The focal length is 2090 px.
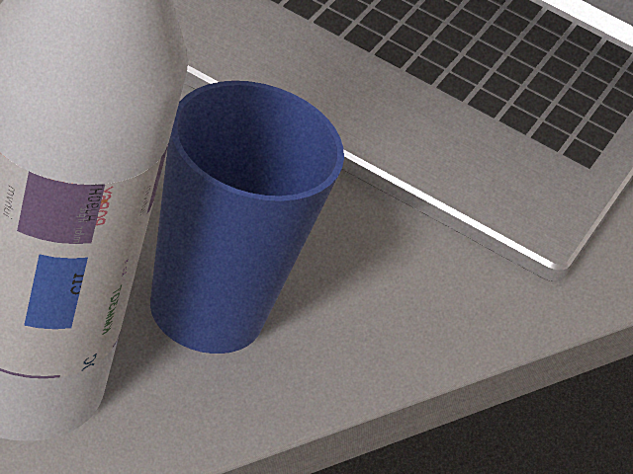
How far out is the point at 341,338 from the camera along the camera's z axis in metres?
0.97

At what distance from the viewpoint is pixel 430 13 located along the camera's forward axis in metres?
1.15

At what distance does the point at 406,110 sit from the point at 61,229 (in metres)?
0.33

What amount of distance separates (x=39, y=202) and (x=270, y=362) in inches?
7.64

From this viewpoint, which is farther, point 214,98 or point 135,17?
point 214,98

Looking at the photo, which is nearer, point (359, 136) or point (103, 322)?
point (103, 322)

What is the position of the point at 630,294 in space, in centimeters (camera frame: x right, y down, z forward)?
(15.7, 2.9, 104.3)

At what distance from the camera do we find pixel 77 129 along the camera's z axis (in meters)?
0.76

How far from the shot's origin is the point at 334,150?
2.962 ft

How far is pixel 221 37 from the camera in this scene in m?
1.09

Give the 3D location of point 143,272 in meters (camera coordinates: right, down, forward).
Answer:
(-0.080, 0.016, 0.972)

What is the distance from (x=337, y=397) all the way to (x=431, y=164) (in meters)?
0.17

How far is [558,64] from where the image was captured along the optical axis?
1146mm

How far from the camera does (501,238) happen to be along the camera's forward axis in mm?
1033

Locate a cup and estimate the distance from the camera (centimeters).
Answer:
(228, 228), 88.0 centimeters

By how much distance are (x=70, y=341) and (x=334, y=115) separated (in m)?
0.27

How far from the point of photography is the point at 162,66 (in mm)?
768

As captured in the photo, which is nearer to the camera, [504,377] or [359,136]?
[504,377]
